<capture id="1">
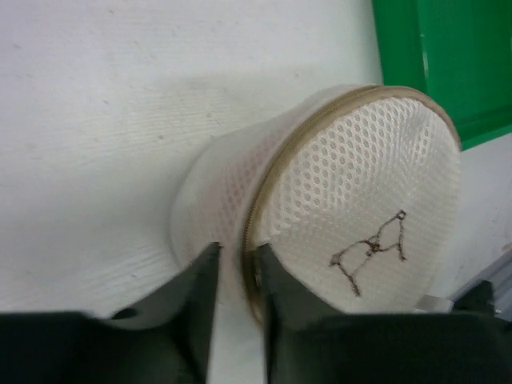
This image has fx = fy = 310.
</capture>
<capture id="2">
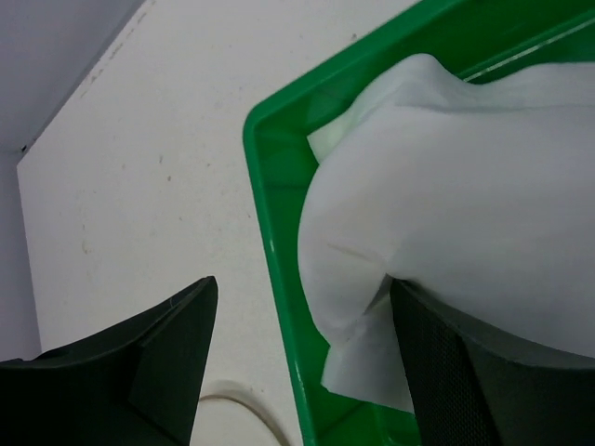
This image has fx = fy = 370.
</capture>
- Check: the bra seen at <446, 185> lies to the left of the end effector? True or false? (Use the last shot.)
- False
